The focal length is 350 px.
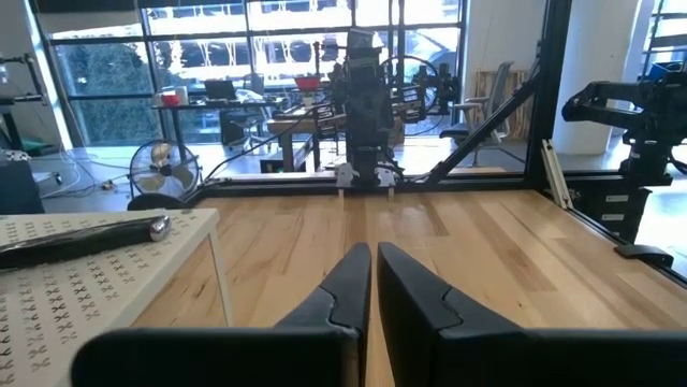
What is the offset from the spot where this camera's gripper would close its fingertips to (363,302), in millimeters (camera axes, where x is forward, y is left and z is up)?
(-43, 7, -1)

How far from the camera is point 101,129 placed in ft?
12.30

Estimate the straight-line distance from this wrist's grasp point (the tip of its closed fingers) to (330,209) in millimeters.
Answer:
585

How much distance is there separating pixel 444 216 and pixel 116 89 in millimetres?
4135

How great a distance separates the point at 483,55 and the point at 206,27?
2802 mm

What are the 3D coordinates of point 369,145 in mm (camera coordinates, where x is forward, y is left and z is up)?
(721, -49, 106)

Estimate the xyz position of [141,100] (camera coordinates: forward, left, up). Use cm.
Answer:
(365.5, 217.2, 101.9)

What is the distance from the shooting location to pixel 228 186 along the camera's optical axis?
2.676 feet

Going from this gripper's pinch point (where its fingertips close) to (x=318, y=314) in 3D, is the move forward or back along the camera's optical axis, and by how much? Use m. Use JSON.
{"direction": "back", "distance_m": 0.048}

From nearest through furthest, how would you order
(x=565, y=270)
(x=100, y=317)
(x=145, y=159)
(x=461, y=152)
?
(x=100, y=317), (x=565, y=270), (x=461, y=152), (x=145, y=159)

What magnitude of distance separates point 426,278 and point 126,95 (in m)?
4.40

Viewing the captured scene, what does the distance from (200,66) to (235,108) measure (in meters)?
0.59

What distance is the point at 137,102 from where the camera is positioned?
3.66m

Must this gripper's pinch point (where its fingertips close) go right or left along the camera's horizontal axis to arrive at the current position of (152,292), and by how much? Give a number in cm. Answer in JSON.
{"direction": "left", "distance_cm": 13.0}

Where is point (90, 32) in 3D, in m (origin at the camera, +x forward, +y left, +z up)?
(3.468, 2.577, 1.653)

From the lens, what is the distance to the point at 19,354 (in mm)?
161

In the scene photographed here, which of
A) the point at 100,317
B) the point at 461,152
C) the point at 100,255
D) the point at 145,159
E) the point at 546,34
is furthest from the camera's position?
the point at 145,159

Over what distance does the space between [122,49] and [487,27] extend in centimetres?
370.8

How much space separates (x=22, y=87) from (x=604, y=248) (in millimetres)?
4855

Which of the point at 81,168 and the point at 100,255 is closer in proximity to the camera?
the point at 100,255

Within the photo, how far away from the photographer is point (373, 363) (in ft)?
1.05

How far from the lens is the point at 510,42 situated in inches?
137.14

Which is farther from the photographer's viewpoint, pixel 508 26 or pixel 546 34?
pixel 508 26

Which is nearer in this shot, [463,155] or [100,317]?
[100,317]

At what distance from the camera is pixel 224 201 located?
2.498ft

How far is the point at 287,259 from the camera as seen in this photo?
1.664 ft

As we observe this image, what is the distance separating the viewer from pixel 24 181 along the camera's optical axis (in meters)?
2.96
